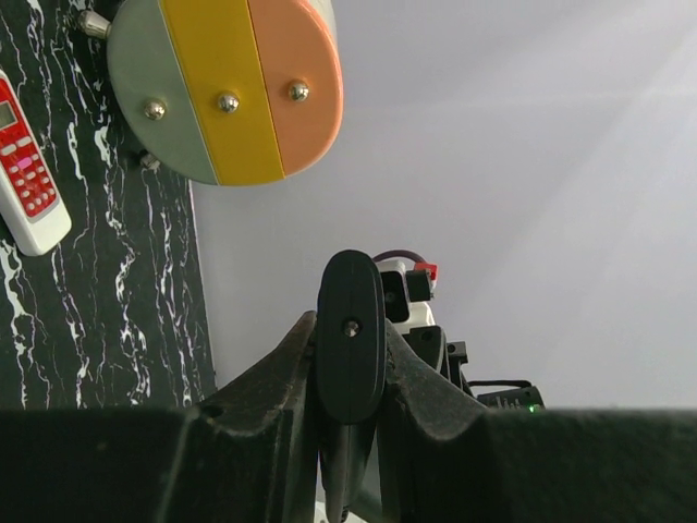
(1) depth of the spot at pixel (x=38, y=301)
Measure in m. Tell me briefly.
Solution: Around 0.379 meters.
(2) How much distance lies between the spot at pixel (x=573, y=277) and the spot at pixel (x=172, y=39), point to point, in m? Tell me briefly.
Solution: That's roughly 0.680 meters.
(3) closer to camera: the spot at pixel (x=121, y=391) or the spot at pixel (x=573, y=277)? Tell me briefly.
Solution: Pretty sure it's the spot at pixel (x=121, y=391).
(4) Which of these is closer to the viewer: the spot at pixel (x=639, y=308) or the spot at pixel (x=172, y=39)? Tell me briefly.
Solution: The spot at pixel (x=172, y=39) sits closer.
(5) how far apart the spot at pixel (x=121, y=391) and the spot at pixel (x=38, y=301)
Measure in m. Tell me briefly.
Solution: Best guess: 0.153 meters.
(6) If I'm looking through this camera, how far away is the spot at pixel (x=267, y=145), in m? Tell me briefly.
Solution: Close to 0.537 meters.
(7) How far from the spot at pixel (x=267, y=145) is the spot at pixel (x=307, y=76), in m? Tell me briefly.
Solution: Just about 0.092 meters.
